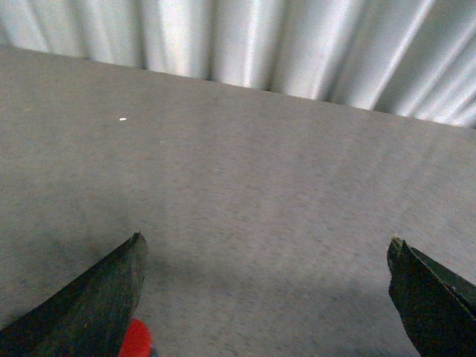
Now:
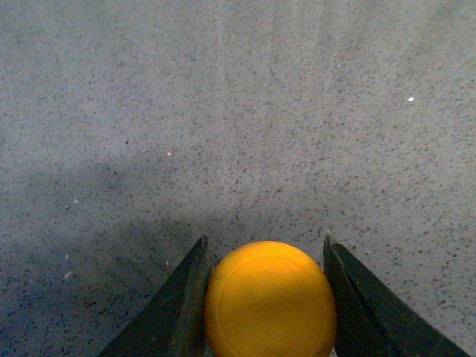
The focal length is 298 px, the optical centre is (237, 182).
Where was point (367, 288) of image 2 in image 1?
on the gripper
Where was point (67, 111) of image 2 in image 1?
[291, 197]
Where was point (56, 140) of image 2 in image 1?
[289, 215]
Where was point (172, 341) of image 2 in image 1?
on the gripper
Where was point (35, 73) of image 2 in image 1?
[267, 165]
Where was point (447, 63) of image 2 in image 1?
out of view
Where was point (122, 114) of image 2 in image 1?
[324, 208]
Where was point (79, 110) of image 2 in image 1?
[298, 198]
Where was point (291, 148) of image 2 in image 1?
hidden
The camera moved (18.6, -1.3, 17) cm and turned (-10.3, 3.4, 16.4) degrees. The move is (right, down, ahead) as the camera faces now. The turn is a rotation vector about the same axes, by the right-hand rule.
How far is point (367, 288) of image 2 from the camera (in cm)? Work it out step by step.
Match in image 1: it moves with the camera, so can't triangulate
Depth by eye ≈ 7.2 cm
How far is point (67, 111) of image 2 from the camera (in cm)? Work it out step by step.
Match in image 1: (291, 197)
Lens distortion: small
Corrected for the turn = (291, 197) rotated by (10.3, -3.4, -16.4) degrees = (268, 131)
Parallax in x = 268 - 67 = 201 px
Pixels from centre = 268 - 237 = 31 px
Depth = (focal length · move right - pixels from centre · move ahead) / parallax = (298 · 18.6 - 31 · 17) / 201 = (5542.8 - 527) / 201 = 5015.8 / 201 = 25.0 cm
